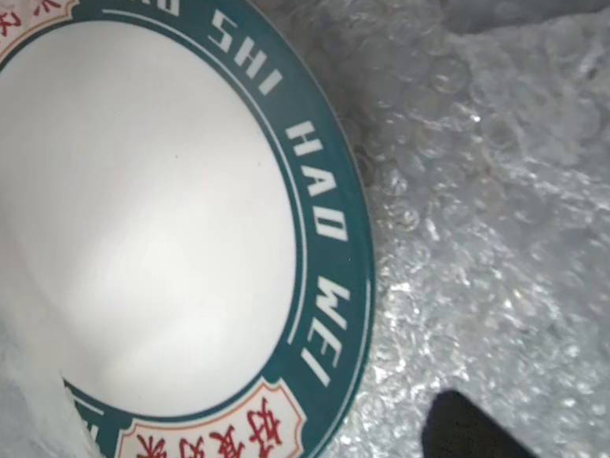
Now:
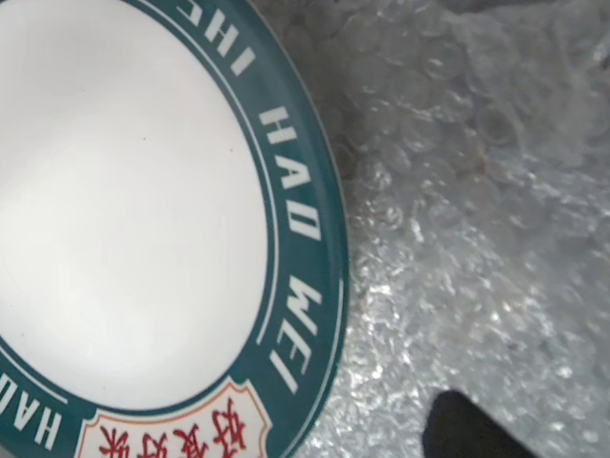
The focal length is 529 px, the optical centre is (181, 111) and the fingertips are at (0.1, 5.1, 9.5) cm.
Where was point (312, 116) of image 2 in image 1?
[336, 129]
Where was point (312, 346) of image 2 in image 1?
[342, 340]
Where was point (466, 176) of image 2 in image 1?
[475, 178]
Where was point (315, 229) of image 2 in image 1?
[342, 230]
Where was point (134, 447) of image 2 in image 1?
[171, 452]
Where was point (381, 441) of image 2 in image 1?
[406, 432]
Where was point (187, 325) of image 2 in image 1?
[220, 331]
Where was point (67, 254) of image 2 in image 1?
[103, 269]
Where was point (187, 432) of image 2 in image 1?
[223, 434]
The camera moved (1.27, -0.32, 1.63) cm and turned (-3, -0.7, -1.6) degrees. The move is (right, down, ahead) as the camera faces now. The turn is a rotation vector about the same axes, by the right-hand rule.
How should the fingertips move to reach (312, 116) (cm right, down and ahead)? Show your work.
Match in image 1: (336, 129)
Lens distortion: small
Without the rotation = (336, 129) rotated by (3, 0.7, 1.6) degrees = (343, 106)
Disparity in x = 343 - 312 = 31 px
Pixels from centre = 343 - 181 = 162 px
Depth = (focal length · move right - pixels from centre · move ahead) / disparity = (529 · 1.27 - 162 · 1.63) / 31 = (671.83 - 264.06) / 31 = 407.77 / 31 = 13.2 cm
Right of the camera = (x - centre x) · depth / focal length = (312 - 181) · 13.2 / 529 = 3.3 cm
Down from the camera = (y - centre y) · depth / focal length = (116 - 111) · 13.2 / 529 = 0.1 cm
From the fingertips = (right, down, depth) - fingertips = (3.3, 0.1, 13.2) - (0.1, 5.1, 9.5) = (3.2, -5.0, 3.7) cm
If I closed now, would that point be between the fingertips? no
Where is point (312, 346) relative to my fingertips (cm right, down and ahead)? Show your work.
Match in image 1: (342, 340)
Lens distortion: small
Without the rotation = (342, 340) rotated by (3, 0.7, 1.6) degrees = (340, 313)
Disparity in y = 313 - 346 = -33 px
Pixels from centre = 313 - 111 = 202 px
Depth = (focal length · move down - pixels from centre · move ahead) / disparity = (529 · (-0.32) - 202 · 1.63) / (-33) = (-169.28 - 329.26) / (-33) = -498.54 / (-33) = 15.1 cm
Right of the camera ≈ 3.7 cm
Down from the camera ≈ 6.3 cm
From the fingertips = (right, down, depth) - fingertips = (3.7, 6.3, 15.1) - (0.1, 5.1, 9.5) = (3.6, 1.2, 5.6) cm
If I closed now, would that point be between the fingertips? no
